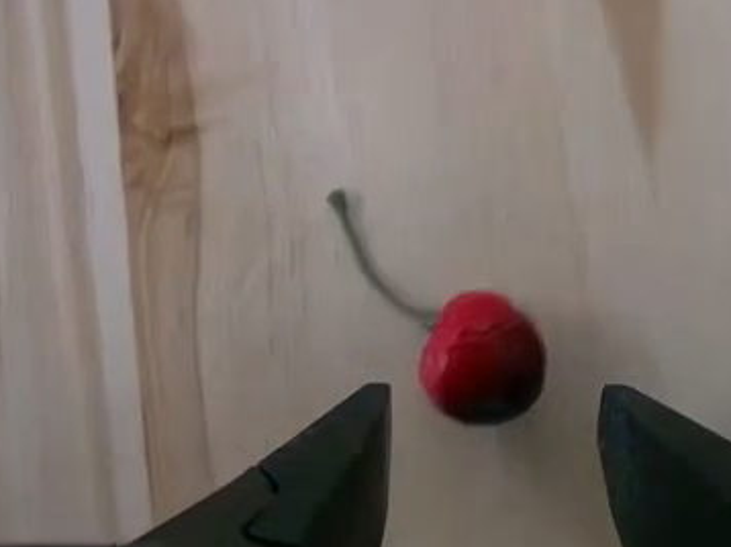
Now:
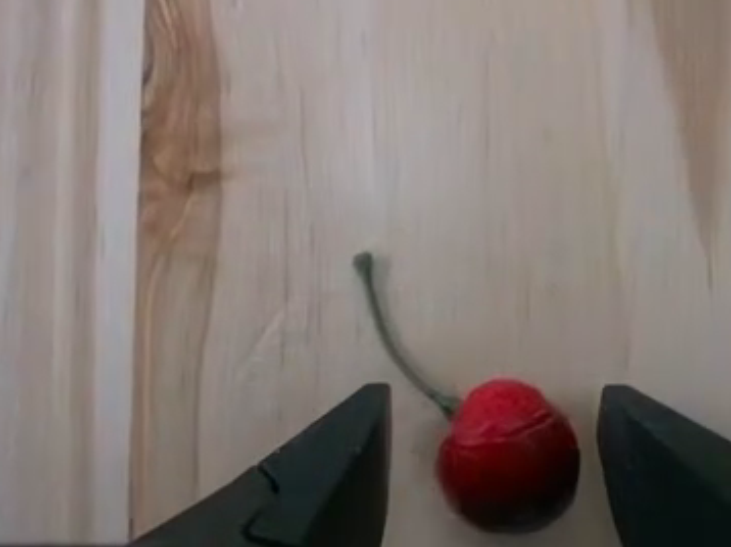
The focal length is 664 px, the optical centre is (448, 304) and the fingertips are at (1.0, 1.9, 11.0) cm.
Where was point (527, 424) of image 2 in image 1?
[497, 324]
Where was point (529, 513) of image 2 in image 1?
[502, 405]
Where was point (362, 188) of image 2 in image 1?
[329, 131]
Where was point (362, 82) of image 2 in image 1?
[321, 31]
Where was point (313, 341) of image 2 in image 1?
[297, 273]
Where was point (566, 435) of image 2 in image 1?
[532, 336]
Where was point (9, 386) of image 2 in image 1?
[19, 336]
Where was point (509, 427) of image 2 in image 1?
[480, 329]
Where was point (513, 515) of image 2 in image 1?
[488, 407]
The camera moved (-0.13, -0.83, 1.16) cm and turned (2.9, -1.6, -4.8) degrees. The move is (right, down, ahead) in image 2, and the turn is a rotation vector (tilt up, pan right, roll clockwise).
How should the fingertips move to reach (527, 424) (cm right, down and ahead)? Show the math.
Same point in image 1: (497, 324)
Lens distortion: small
With the camera's turn undone = (497, 324) rotated by (-2.9, 1.6, 4.8) degrees = (513, 363)
Shift in y = 363 - 424 = -61 px
Pixels from centre = 363 - 304 = 59 px
Depth = (focal length * move down - pixels from centre * move ahead) / shift = (664 * (-0.83) - 59 * 1.16) / (-61) = (-551.12 - 68.44) / (-61) = -619.56 / (-61) = 10.2 cm
Right of the camera = (x - centre x) * depth / focal length = (527 - 448) * 10.2 / 664 = 1.2 cm
Down from the camera = (y - centre y) * depth / focal length = (424 - 304) * 10.2 / 664 = 1.8 cm
From the fingertips = (right, down, depth) - fingertips = (1.2, 1.8, 10.2) - (1.0, 1.9, 11.0) = (0.2, -0.1, -0.8) cm
Between the fingers? yes
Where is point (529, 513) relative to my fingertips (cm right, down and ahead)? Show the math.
Same point in image 1: (502, 405)
Lens distortion: small
With the camera's turn undone = (502, 405) rotated by (-2.9, 1.6, 4.8) degrees = (511, 445)
Shift in y = 445 - 513 = -68 px
Pixels from centre = 445 - 304 = 141 px
Depth = (focal length * move down - pixels from centre * move ahead) / shift = (664 * (-0.83) - 141 * 1.16) / (-68) = (-551.12 - 163.56) / (-68) = -714.68 / (-68) = 10.5 cm
Right of the camera = (x - centre x) * depth / focal length = (529 - 448) * 10.5 / 664 = 1.3 cm
Down from the camera = (y - centre y) * depth / focal length = (513 - 304) * 10.5 / 664 = 3.3 cm
From the fingertips = (right, down, depth) - fingertips = (1.3, 3.3, 10.5) - (1.0, 1.9, 11.0) = (0.3, 1.4, -0.5) cm
Between the fingers? maybe
